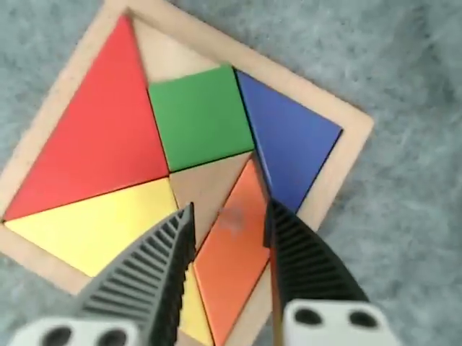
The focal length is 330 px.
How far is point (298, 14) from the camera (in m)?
0.144
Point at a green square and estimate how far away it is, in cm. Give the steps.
Pixel: (198, 118)
Edge pixels: (189, 75), (212, 161)
Span in the image = √((212 - 189)² + (161 - 75)²) = 89 px
True span ≈ 3.6 cm
Distance from the camera = focal length · true span / span in the image = 330 · 3.6 / 89 = 13.3 cm
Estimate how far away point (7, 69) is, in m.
0.145
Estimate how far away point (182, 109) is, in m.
0.132
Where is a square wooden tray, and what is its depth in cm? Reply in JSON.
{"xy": [289, 86], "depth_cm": 13.3}
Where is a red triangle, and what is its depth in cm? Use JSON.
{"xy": [101, 137], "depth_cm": 13.2}
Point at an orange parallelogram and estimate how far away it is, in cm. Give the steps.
Pixel: (231, 259)
Edge pixels: (206, 238), (264, 268)
Span in the image = √((264 - 206)² + (268 - 238)²) = 65 px
True span ≈ 2.6 cm
Distance from the camera = focal length · true span / span in the image = 330 · 2.6 / 65 = 13.2 cm
